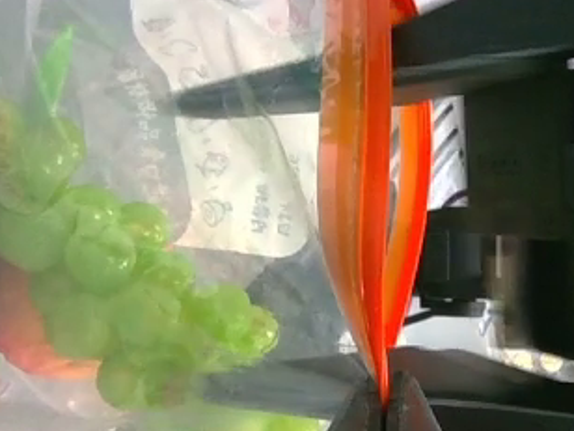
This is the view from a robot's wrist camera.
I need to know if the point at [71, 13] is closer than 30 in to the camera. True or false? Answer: True
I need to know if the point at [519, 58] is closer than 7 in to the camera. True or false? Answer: True
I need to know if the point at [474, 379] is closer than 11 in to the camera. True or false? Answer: True
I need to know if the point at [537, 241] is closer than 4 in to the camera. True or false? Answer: False
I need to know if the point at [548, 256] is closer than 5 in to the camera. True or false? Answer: False
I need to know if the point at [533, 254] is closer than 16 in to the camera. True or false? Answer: True
